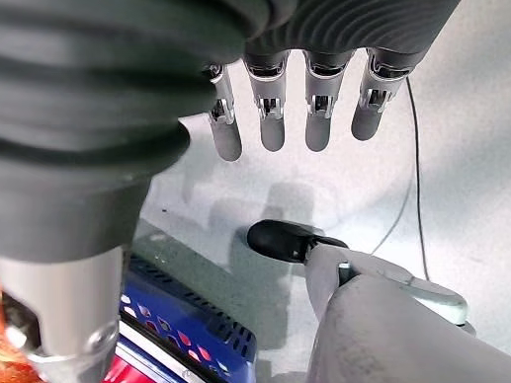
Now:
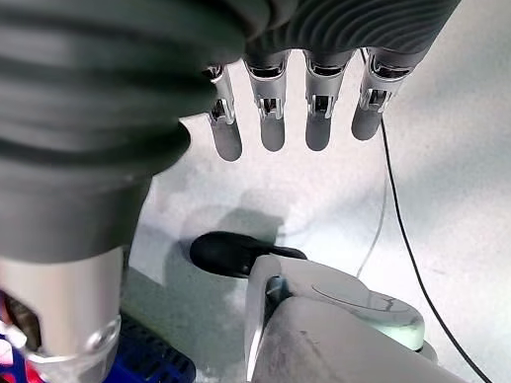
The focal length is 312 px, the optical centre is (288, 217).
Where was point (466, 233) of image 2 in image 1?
[503, 223]
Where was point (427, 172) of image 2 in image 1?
[465, 165]
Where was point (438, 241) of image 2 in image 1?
[475, 230]
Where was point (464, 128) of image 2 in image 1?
[501, 123]
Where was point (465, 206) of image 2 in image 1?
[502, 197]
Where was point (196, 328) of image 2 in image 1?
[253, 306]
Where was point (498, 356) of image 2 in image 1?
out of view
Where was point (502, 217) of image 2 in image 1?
out of view
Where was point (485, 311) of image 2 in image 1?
out of view
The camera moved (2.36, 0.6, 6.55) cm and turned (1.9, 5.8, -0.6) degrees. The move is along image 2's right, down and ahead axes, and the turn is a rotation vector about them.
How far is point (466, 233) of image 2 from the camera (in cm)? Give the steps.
Same point in image 1: (503, 223)
Lens distortion: small
With the camera's turn undone = (503, 223) rotated by (-1.9, -5.8, 0.6) degrees = (459, 235)
Disparity in x = 459 − 466 = -7 px, too small to triangulate
Depth ≈ 55.9 cm
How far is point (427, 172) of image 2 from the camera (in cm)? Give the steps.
Same point in image 1: (465, 165)
Lens distortion: small
With the camera's turn undone = (465, 165) rotated by (-1.9, -5.8, 0.6) degrees = (425, 179)
Disparity in y = 179 − 172 = 7 px, too small to triangulate
Depth ≈ 55.5 cm
